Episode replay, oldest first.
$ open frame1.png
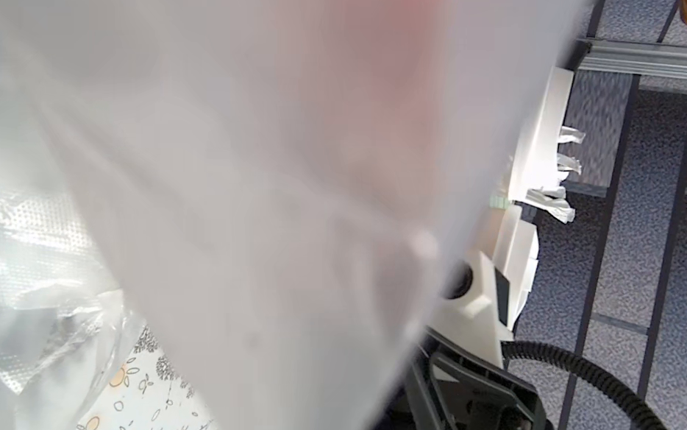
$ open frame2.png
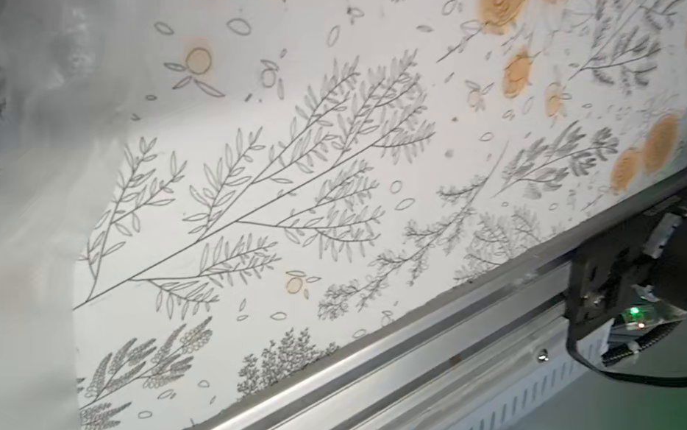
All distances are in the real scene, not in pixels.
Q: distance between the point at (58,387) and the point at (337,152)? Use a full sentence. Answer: The direct distance between the point at (58,387) and the point at (337,152) works out to 0.131 metres.
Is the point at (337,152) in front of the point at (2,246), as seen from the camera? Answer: No
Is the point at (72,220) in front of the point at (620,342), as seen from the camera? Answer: Yes
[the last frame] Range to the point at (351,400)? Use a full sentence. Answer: The scene depth at the point at (351,400) is 0.258 metres.
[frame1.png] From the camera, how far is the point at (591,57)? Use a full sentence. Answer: The distance from the camera to the point at (591,57) comes out to 0.863 metres.
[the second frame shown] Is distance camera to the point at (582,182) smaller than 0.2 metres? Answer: No
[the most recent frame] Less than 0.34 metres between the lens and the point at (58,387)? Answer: Yes
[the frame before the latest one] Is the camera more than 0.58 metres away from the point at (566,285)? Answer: Yes
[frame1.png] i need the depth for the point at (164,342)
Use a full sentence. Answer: The camera is separated from the point at (164,342) by 0.258 metres.
